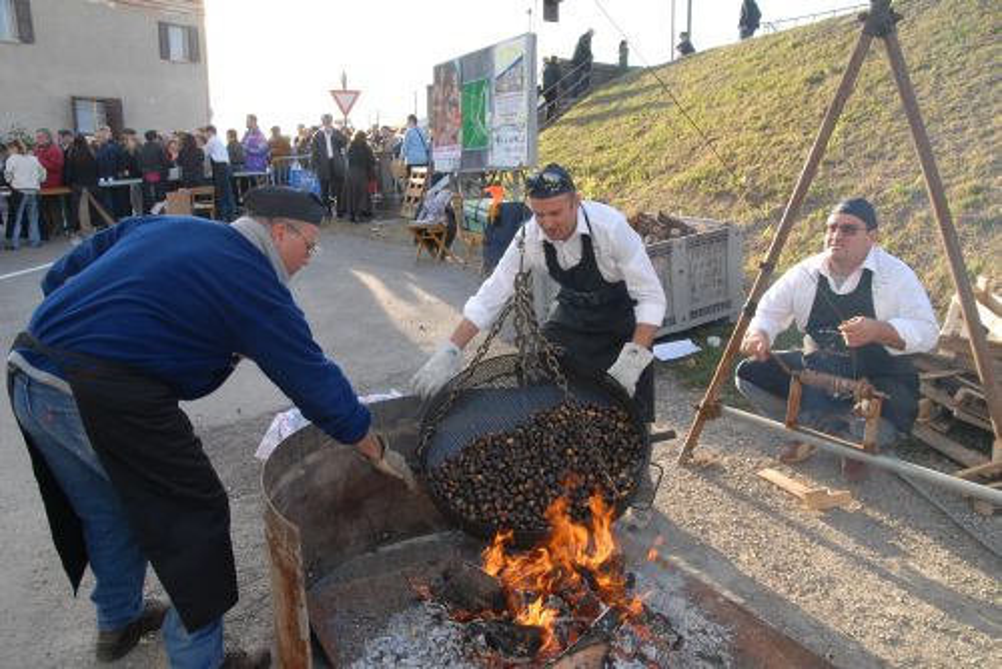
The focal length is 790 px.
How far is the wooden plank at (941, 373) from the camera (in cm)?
483.0
